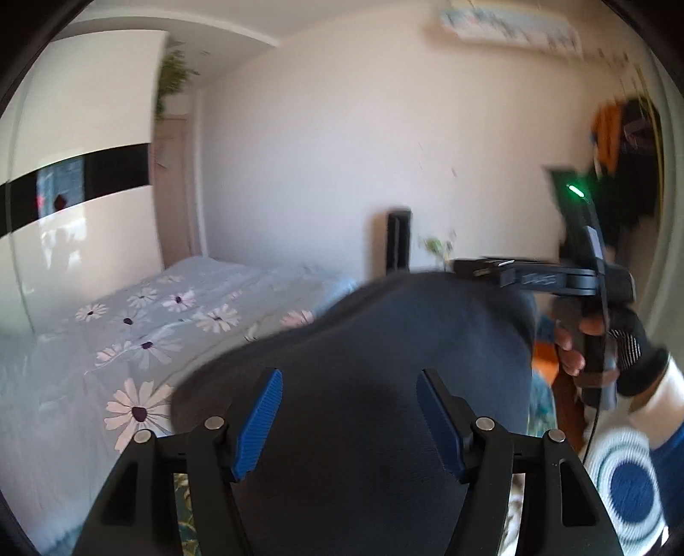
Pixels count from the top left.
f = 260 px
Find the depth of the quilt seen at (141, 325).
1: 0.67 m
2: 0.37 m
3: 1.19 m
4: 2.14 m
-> 1
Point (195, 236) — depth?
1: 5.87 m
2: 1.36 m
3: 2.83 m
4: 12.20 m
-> 3
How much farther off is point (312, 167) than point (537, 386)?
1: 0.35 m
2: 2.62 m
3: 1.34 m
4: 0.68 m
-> 3
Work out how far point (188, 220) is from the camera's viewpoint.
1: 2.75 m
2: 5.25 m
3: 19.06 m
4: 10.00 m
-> 1
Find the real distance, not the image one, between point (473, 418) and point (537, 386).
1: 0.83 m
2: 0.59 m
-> 2
